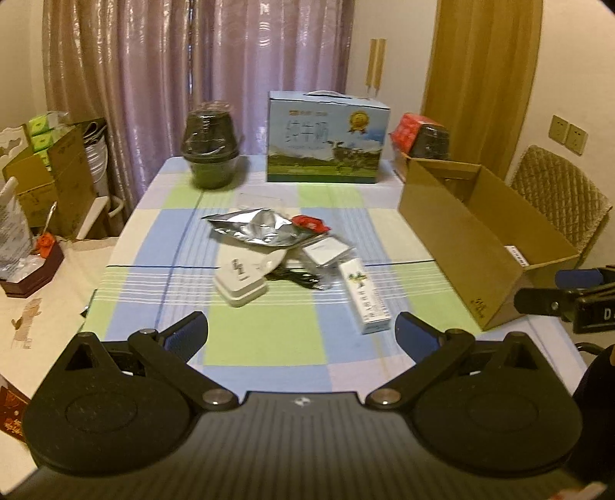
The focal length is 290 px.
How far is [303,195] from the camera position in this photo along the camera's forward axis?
62.7 cm

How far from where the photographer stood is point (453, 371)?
0.072 m

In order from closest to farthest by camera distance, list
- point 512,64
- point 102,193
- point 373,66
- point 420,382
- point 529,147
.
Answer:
point 420,382
point 512,64
point 529,147
point 373,66
point 102,193

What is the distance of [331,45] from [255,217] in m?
1.252

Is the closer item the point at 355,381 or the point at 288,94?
the point at 355,381

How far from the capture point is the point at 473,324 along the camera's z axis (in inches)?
14.69

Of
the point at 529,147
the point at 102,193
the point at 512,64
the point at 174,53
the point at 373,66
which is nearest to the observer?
the point at 512,64

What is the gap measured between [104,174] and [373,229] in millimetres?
1457

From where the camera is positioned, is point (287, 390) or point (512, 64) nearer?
point (287, 390)

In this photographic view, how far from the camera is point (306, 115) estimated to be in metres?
0.569

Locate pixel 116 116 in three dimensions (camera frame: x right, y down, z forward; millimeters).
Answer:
(-1009, -696, 1207)

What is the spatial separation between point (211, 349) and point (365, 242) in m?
0.324

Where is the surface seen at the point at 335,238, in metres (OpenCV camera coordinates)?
(0.055, -0.010, 0.470)

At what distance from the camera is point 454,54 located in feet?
2.088

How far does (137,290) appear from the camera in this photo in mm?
379

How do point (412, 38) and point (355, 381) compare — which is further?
point (412, 38)

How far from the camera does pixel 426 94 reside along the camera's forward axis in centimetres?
72.2

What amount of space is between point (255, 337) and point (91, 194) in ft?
4.260

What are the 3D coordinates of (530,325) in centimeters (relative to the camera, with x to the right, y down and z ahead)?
(39.3, 14.0, 36.3)

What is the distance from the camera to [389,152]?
0.866 m

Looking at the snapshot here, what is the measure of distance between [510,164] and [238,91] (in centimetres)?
135.5

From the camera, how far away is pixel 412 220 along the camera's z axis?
0.555 meters

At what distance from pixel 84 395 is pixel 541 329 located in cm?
57.2
